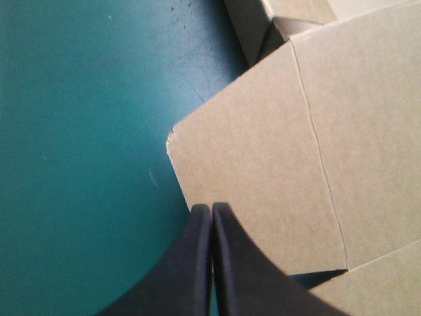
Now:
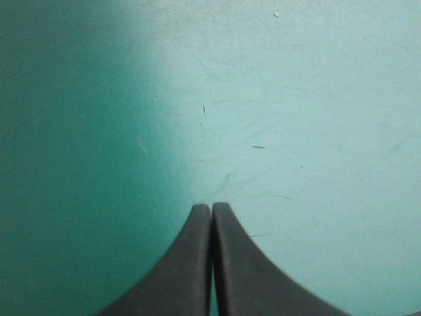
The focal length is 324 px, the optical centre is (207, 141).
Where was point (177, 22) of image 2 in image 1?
[180, 57]
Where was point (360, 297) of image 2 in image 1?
hidden
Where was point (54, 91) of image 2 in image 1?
[73, 127]
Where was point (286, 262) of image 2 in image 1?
hidden
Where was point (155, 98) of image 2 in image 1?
[162, 135]
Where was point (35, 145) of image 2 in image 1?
[62, 178]
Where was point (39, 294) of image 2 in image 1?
[79, 299]
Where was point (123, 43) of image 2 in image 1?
[131, 79]
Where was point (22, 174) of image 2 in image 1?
[55, 204]
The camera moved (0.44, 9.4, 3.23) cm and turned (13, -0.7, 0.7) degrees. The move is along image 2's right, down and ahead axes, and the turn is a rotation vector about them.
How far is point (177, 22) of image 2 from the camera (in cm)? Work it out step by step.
In image 1: (180, 57)
Lens distortion: small
With the camera's turn undone = (180, 57) rotated by (-13, 0.7, -0.7) degrees = (184, 133)
Parallax in y = 133 - 22 = 111 px
Pixels from centre = 133 - 141 = -8 px
Depth = (focal length * move down - pixels from centre * move ahead) / parallax = (324 * 9.4 - (-8) * 3.23) / 111 = (3045.6 - (-25.84)) / 111 = 3071.44 / 111 = 27.7 cm
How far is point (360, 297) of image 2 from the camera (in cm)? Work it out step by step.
In image 1: hidden, so can't triangulate
Depth: about 20.1 cm
